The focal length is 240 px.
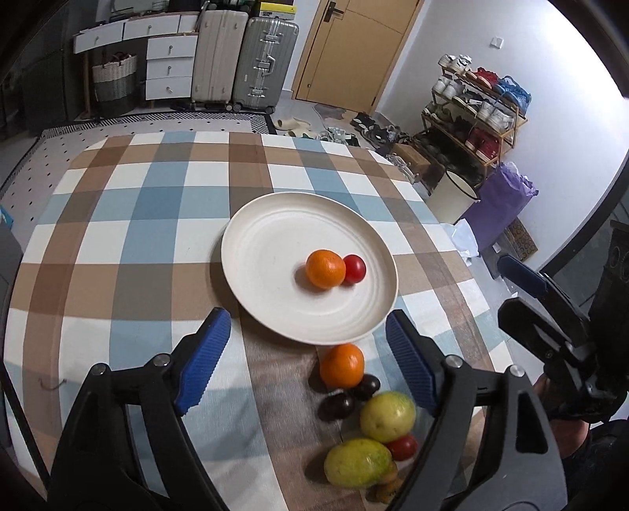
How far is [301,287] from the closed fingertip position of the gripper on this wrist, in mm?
149

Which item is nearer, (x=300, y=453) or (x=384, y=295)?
(x=300, y=453)

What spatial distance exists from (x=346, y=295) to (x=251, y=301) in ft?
0.381

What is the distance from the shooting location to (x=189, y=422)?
0.504 feet

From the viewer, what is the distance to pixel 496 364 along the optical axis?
0.928 ft

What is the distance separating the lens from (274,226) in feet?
1.061

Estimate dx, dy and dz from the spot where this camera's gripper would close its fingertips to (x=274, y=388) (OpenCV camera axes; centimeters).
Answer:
(-3.2, 10.0, 7.0)

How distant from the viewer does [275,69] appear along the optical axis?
59.34 inches

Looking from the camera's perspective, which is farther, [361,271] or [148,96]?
[148,96]

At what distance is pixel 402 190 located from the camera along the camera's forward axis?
52.5 centimetres

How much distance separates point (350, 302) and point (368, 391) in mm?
113

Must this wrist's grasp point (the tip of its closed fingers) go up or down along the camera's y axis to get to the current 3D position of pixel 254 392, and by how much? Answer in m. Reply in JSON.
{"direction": "down", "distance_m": 0.101}

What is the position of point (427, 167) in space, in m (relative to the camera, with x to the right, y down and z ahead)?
(0.904, -0.602, 1.602)

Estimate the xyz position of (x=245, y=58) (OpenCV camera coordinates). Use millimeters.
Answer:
(-465, -1407, 1364)

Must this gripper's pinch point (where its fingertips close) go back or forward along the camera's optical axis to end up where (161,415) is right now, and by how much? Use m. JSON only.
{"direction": "back", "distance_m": 0.085}

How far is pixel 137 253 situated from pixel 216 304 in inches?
4.75

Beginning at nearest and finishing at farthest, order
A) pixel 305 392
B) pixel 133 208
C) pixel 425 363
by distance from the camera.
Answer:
1. pixel 425 363
2. pixel 305 392
3. pixel 133 208

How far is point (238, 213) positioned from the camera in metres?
0.284

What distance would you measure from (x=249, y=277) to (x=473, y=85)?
2.108 metres

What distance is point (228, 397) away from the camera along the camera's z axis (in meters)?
0.182

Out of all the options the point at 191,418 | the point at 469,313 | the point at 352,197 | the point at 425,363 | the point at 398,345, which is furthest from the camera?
the point at 352,197

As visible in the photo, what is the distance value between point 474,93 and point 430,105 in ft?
1.490

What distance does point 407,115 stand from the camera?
7.666 feet

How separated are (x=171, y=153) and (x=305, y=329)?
384mm

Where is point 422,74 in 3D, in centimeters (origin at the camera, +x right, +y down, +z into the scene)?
(130.9, -198.2, 202.1)

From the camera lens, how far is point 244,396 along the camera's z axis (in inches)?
7.40
